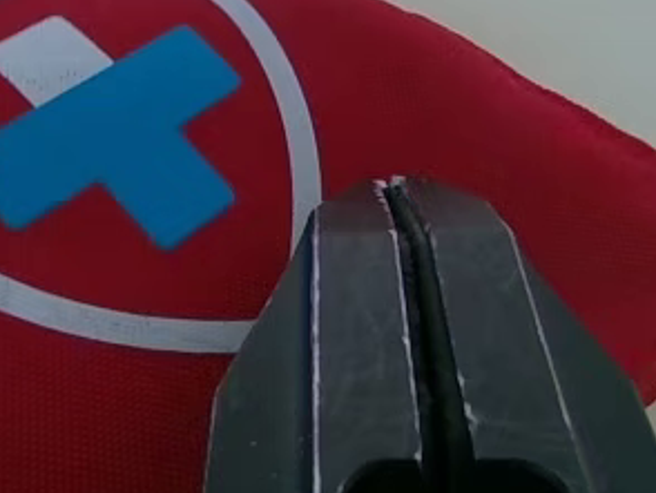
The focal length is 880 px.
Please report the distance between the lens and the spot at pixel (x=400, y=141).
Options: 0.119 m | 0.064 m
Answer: 0.119 m
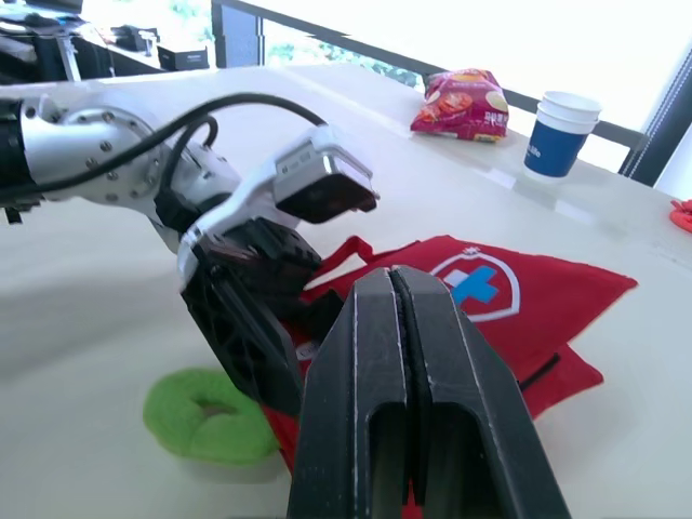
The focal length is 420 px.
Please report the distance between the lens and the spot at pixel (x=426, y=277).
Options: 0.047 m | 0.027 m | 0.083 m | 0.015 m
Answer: 0.083 m
